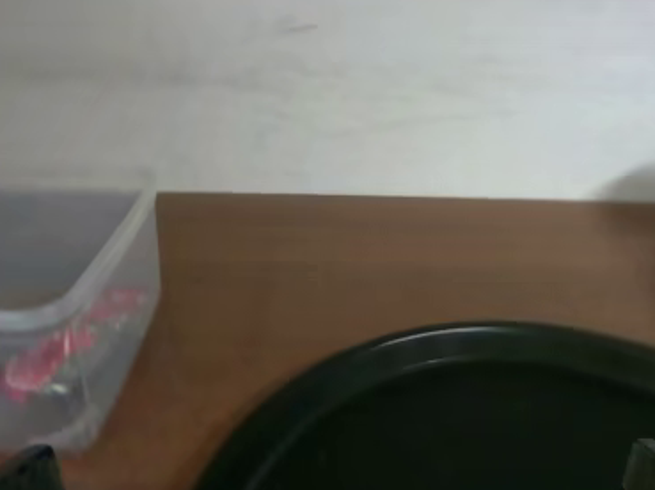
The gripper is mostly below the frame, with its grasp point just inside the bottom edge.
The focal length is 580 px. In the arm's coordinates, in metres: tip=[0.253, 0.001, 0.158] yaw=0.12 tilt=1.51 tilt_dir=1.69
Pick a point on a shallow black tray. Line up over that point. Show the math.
Shallow black tray: pixel (419, 471)
Spot straight below the gripper: below the image
Error right in the image ≈ 0.042 m
Error up in the image ≈ 0.146 m
Image right, in the arm's axes = (cos(yaw), sin(yaw)) = (cos(0.12), sin(0.12)) = (0.993, 0.120)
Image up, in the arm's axes = (-sin(yaw), cos(yaw)) = (-0.120, 0.993)
Move = error right × image right + error up × image up = 0.042 × (0.993, 0.120) + 0.146 × (-0.120, 0.993) = (0.024, 0.150) m
New position = tip + move = (0.253, 0.001) + (0.024, 0.150) = (0.277, 0.151) m
Length of the move = √(0.024² + 0.150²) = 0.152 m
Lined up already (within 0.02 m)? 0.152 ≥ 0.02, so no
